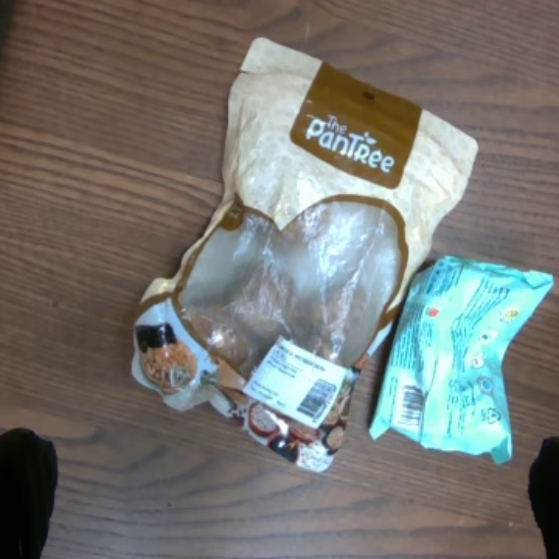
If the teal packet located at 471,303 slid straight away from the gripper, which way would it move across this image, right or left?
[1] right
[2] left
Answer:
1
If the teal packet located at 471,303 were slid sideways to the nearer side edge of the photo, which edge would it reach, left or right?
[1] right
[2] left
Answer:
1
